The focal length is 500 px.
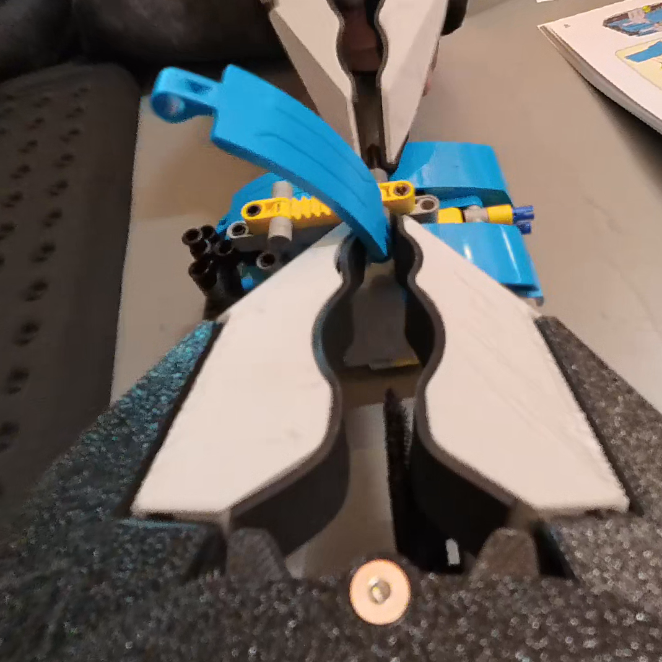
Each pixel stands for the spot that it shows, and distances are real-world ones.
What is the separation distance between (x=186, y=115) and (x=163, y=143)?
22.0 cm

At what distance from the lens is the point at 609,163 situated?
216 mm

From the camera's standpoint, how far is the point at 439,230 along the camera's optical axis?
0.508ft

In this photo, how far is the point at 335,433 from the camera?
7.5 centimetres

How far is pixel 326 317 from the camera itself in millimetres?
98

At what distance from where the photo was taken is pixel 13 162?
0.924ft

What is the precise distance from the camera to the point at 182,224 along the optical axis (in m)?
0.26

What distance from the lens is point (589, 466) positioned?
2.64 inches

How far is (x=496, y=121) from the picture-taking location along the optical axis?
245 millimetres

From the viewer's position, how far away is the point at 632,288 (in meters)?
0.18

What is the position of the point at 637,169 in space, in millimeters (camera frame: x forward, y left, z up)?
(210, -144, 76)

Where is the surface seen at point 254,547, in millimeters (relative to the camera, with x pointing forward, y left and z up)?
(63, 8, -25)

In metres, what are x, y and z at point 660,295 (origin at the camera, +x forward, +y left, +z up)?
(0.181, -0.130, 0.014)
